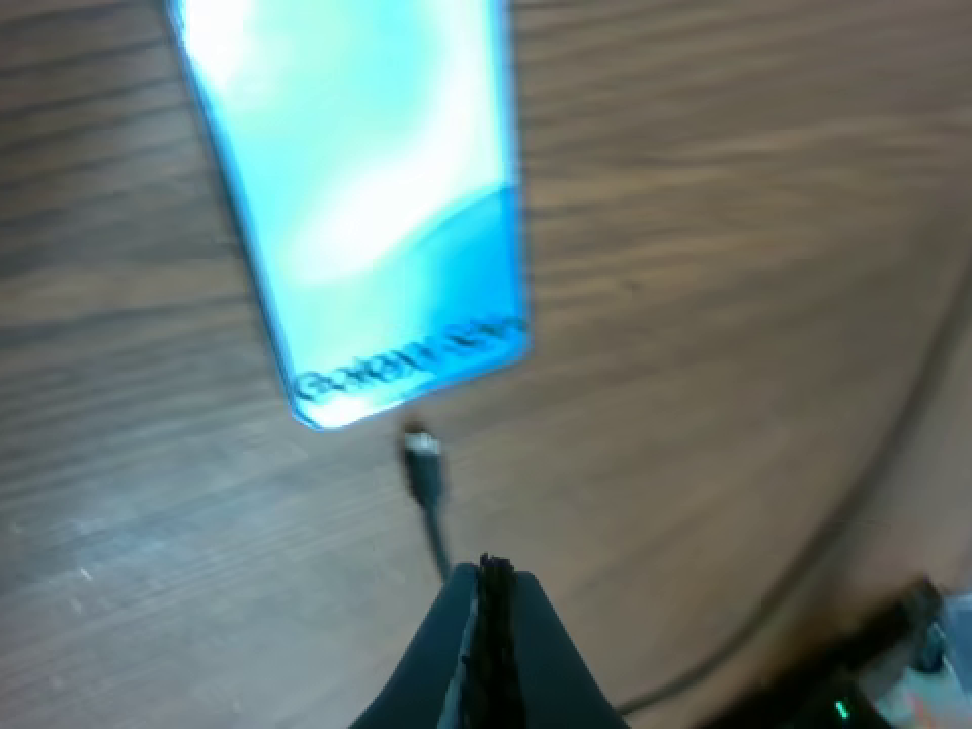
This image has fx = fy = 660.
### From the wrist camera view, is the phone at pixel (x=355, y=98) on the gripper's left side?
Yes.

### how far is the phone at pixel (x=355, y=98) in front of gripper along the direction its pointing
93 millimeters.

